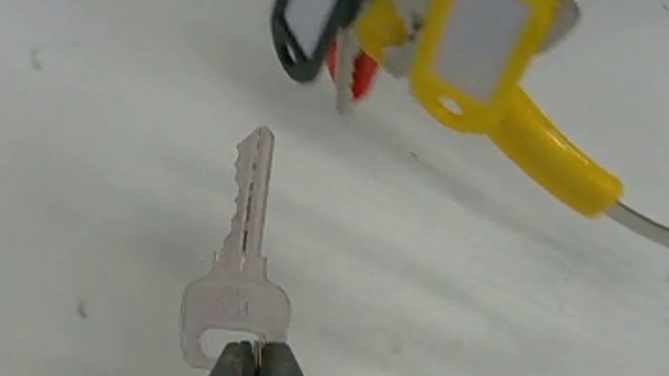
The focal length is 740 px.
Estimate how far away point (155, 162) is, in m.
0.247
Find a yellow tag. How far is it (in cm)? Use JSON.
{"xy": [493, 6], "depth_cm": 13.6}
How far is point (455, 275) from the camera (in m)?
0.244
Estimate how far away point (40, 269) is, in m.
0.231
